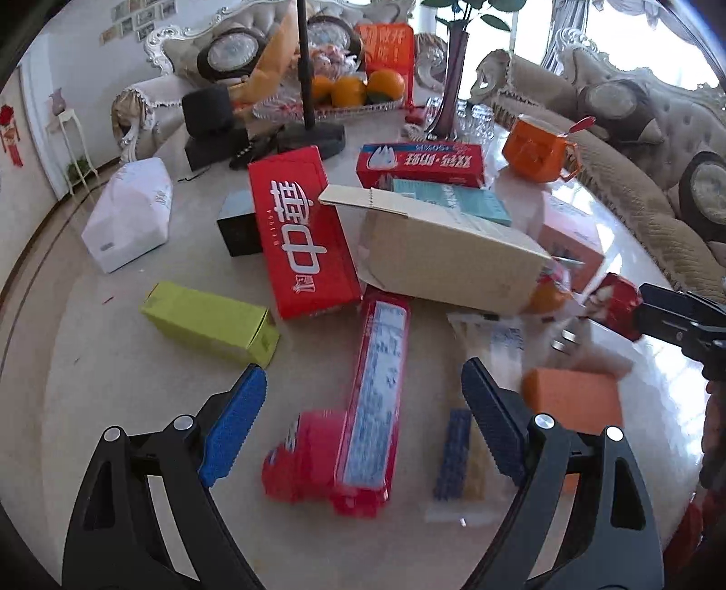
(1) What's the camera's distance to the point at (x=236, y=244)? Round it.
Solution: The estimated depth of the point at (x=236, y=244) from the camera is 21 centimeters.
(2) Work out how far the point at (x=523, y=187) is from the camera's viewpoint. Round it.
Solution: The picture puts the point at (x=523, y=187) at a depth of 30 centimeters.
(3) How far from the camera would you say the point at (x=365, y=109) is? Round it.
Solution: In camera coordinates, the point at (x=365, y=109) has a depth of 39 centimeters.
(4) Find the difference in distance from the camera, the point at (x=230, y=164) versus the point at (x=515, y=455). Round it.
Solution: The range offset of the point at (x=230, y=164) beyond the point at (x=515, y=455) is 26 centimeters.
